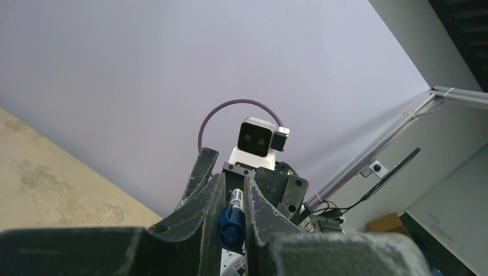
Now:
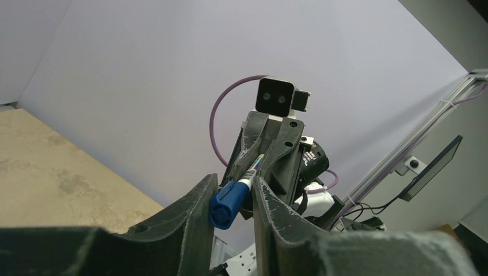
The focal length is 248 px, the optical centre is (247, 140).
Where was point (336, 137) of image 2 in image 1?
[310, 139]
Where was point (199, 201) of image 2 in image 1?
on the gripper
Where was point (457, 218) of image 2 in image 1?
[403, 207]
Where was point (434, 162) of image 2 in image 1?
[396, 169]
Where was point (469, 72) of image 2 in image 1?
[431, 88]
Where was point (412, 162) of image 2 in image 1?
[375, 166]
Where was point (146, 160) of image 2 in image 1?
[118, 151]
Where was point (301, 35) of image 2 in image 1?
[285, 37]
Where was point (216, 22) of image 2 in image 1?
[200, 14]
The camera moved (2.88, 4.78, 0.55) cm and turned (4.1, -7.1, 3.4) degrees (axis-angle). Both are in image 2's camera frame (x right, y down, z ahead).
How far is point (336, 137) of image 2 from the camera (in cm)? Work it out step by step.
Same point in image 1: (310, 139)
Lens distortion: small
Without the rotation = (310, 139) rotated by (-4.1, 7.1, -3.4) degrees = (344, 152)
Shift in y = 152 - 137 = 15 px
Pixels from centre = 152 - 140 = 12 px
Depth = (focal length × move down - pixels from centre × move ahead) / shift = (248 × 4.78 - 12 × 0.55) / 15 = (1185.44 - 6.6) / 15 = 1178.84 / 15 = 78.6 cm
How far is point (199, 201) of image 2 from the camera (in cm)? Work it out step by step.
Same point in image 1: it moves with the camera, so can't triangulate
Estimated depth ≈ 10.0 cm
